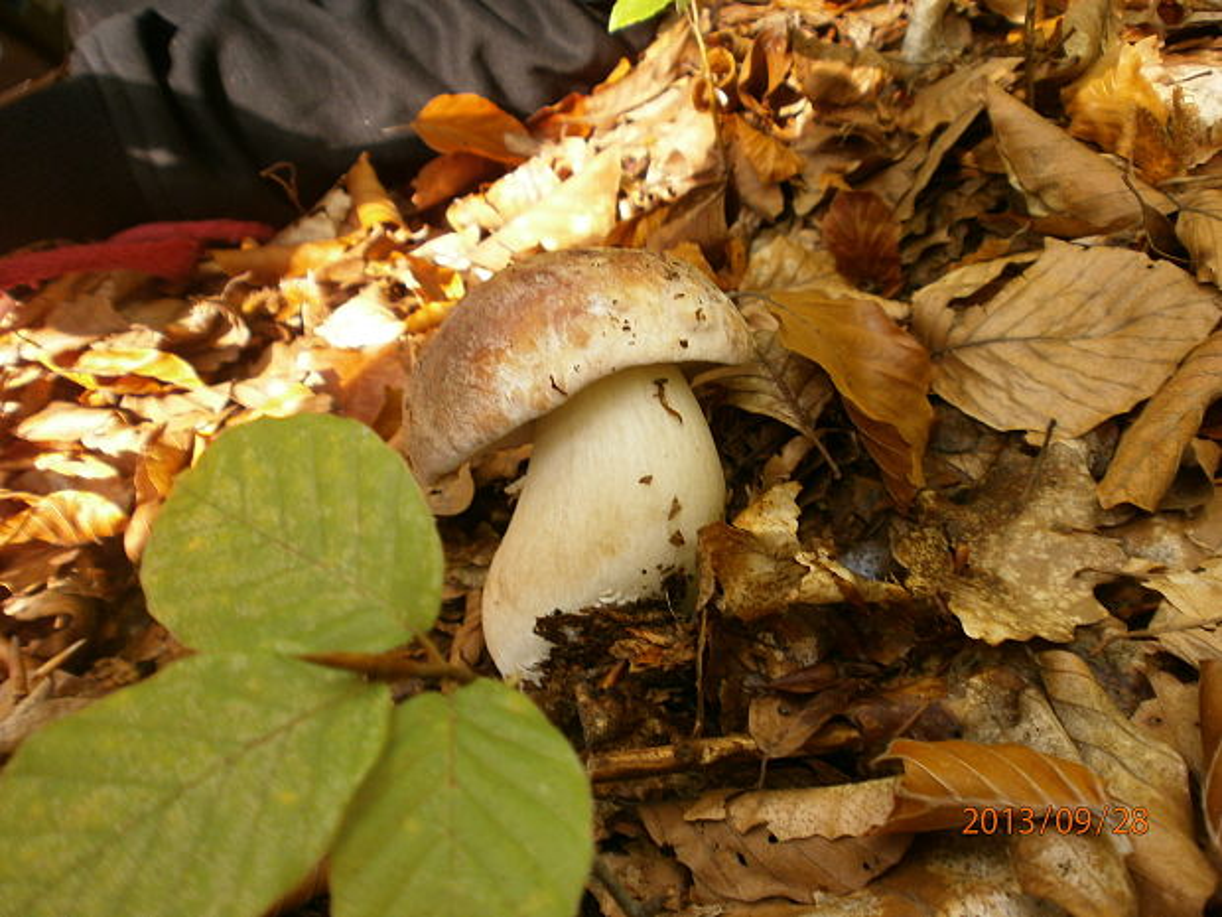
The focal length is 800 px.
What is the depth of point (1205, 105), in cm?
22.4
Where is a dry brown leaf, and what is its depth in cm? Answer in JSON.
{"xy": [1069, 338], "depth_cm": 19.5}
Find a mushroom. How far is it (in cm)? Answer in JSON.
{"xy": [584, 426], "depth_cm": 19.4}
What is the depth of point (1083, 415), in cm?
18.6
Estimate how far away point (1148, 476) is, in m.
0.171
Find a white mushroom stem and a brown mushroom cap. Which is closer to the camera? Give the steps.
White mushroom stem: pixel (602, 509), depth ~ 18.9 cm
Brown mushroom cap: pixel (556, 344), depth ~ 16.9 cm
Depths: 16.9 < 18.9
Closer to the camera: brown mushroom cap
